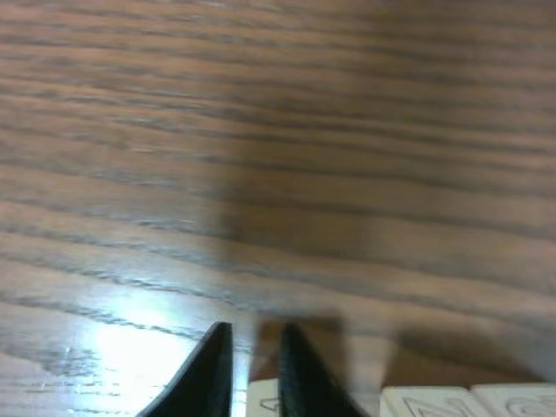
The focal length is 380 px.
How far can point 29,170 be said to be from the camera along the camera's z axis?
0.12 meters

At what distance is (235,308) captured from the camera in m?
0.13

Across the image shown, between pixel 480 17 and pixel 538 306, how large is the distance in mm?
97

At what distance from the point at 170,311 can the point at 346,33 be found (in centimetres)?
10.8

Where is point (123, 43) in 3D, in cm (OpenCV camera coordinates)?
(-5.0, -5.3, 11.7)

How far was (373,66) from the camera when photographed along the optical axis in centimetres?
12.2

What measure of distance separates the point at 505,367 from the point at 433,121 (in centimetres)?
8.8

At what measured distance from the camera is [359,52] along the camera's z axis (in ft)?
0.40

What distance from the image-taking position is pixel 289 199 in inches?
4.89

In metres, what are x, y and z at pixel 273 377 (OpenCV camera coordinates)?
(-0.002, 0.058, 0.129)

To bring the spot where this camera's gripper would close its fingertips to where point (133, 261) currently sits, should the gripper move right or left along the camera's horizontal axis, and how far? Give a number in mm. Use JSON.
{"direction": "left", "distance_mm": 41}

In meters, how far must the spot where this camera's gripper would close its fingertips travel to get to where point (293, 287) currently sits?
0.04

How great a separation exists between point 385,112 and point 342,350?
0.08 m

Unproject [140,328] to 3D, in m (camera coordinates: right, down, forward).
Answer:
(-0.047, 0.041, 0.125)

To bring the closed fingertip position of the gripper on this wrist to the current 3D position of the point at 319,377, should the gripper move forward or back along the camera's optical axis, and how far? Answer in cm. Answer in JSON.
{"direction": "back", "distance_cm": 2.9}

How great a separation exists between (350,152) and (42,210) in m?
0.10

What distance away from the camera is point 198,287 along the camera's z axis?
0.410 ft

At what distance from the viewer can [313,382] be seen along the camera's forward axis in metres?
0.06

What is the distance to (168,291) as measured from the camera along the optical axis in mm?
124

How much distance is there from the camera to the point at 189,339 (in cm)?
12.6

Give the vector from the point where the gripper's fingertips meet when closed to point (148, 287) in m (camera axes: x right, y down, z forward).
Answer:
(-0.036, -0.007, 0.029)
